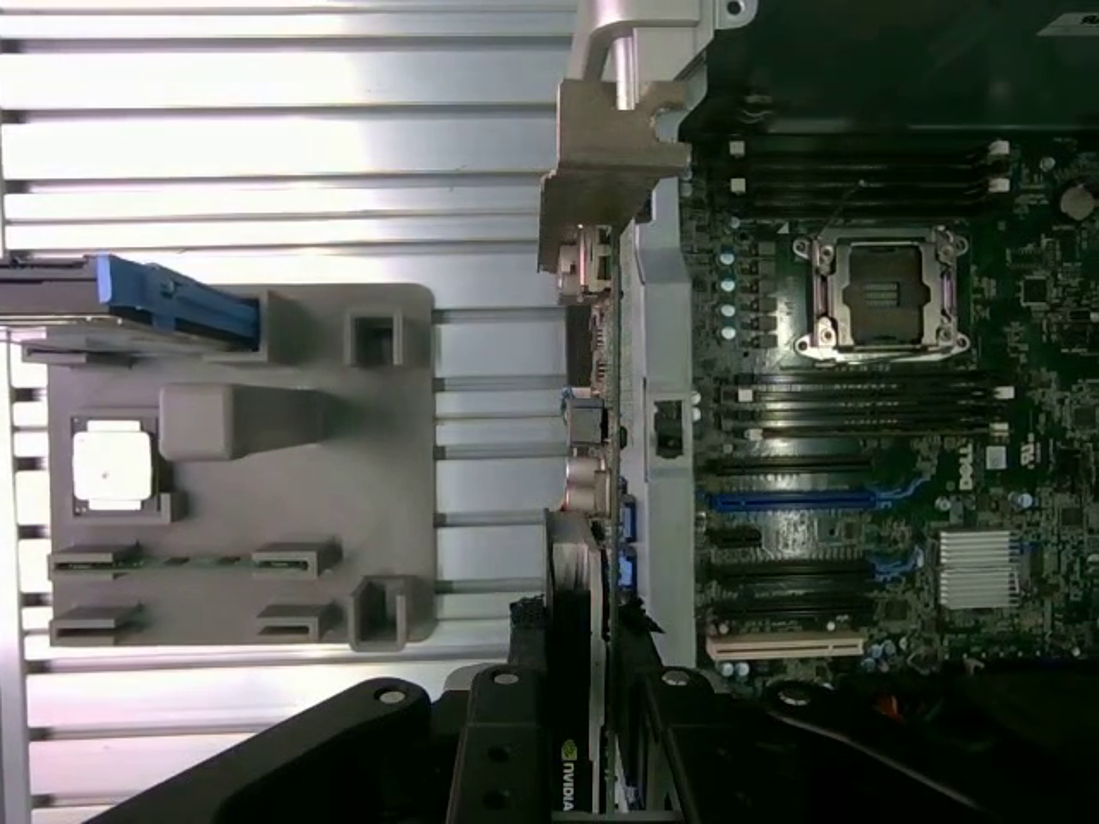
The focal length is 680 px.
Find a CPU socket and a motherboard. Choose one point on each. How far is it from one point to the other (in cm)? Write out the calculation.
CPU socket: pixel (883, 282), depth: about 38.1 cm
Motherboard: pixel (895, 412), depth: about 38.5 cm
Difference in the image plane: about 7.5 cm
Depth difference = 38.5 - 38.1 = 0.4 cm
Distance = sqrt(difference in the image plane^2 + depth difference^2) = sqrt(7.5^2 + 0.4^2) = 7.5 cm
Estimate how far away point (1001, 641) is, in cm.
39.2
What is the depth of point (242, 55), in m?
0.389
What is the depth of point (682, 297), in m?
0.230
